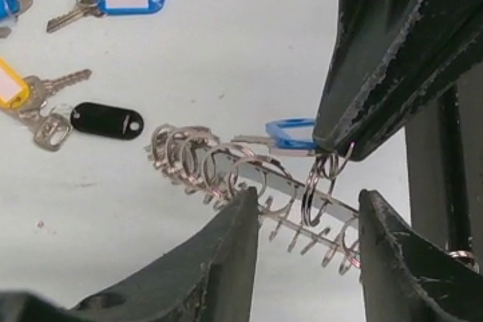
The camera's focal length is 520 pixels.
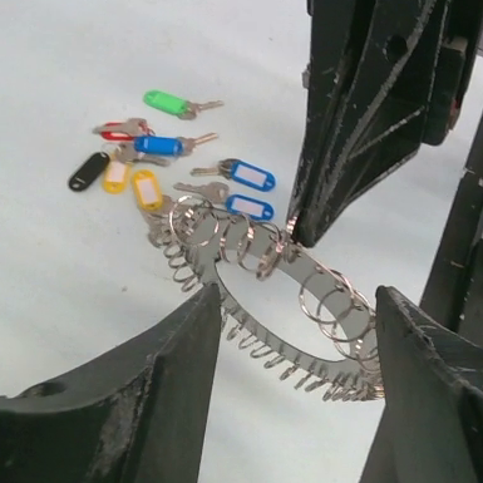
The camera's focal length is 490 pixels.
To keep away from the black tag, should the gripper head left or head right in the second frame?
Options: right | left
right
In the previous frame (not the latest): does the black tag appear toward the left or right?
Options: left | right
left
